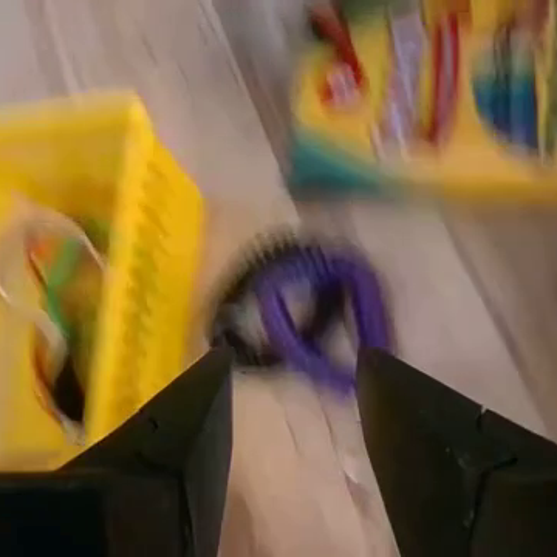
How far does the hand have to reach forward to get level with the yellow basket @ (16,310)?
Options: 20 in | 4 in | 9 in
4 in
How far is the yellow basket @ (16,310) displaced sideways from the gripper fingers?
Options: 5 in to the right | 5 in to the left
5 in to the left
